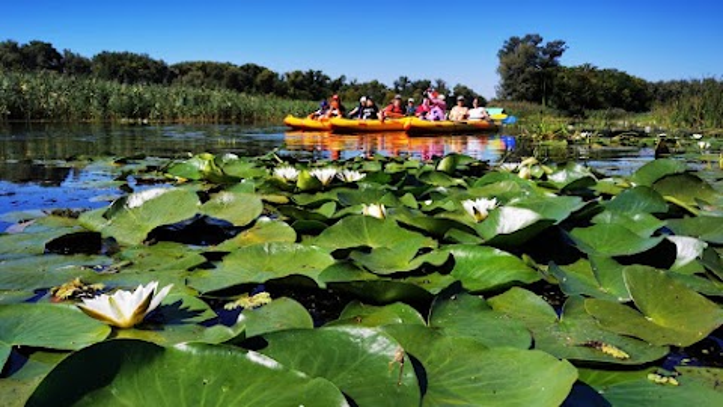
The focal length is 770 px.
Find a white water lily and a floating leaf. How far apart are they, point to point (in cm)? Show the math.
White water lily: at (125, 305), depth ≈ 101.3 cm
Floating leaf: at (262, 266), depth ≈ 115.4 cm
Difference across the image ≈ 16.7 cm
Depth difference = 115.4 − 101.3 = 14.1 cm
Distance = √(difference across the image² + depth difference²) = √(16.7² + 14.1²) = 21.9 cm
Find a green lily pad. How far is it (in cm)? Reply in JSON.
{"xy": [573, 330], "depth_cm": 103.9}
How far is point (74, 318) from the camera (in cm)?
102.4
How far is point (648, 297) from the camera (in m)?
1.065
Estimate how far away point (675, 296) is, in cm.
106.0
